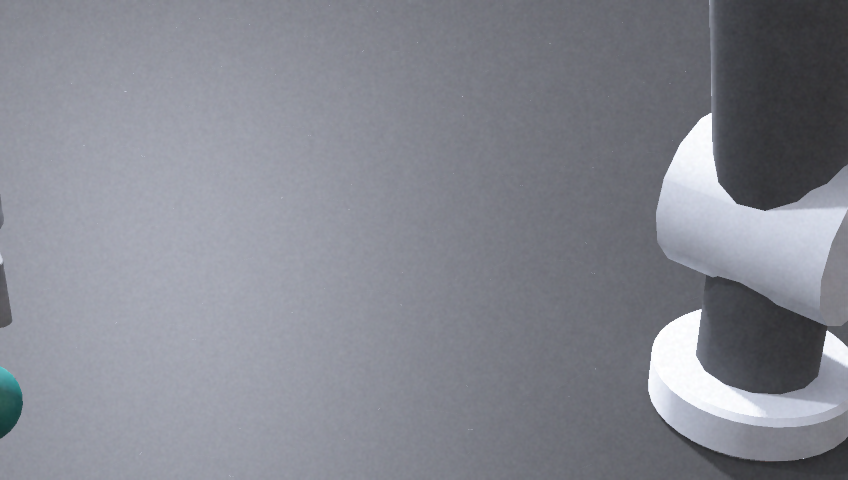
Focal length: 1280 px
Taking depth into account, the spot at (616, 31) and the spot at (265, 465) are 845 millimetres apart.
Looking through the camera, the spot at (265, 465) is about 812 millimetres away.
Along the camera's viewing axis, the spot at (696, 222) is 784 millimetres out.
A straight line from the spot at (263, 30) to the spot at (823, 182) would be 883 millimetres long.
The distance from the camera to the spot at (263, 30) exceeds that to the spot at (607, 323) by 532 millimetres.
